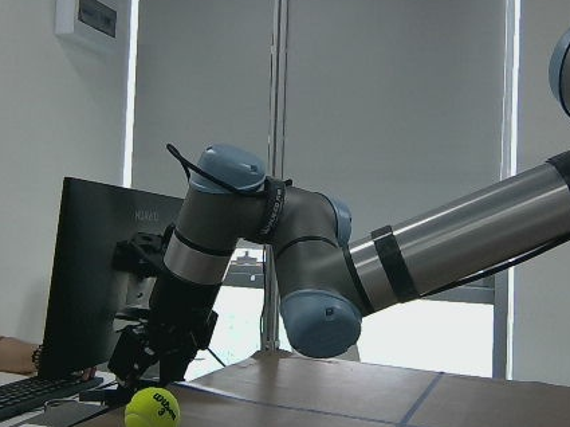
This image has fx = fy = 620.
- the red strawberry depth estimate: not in view
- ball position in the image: [153, 414]
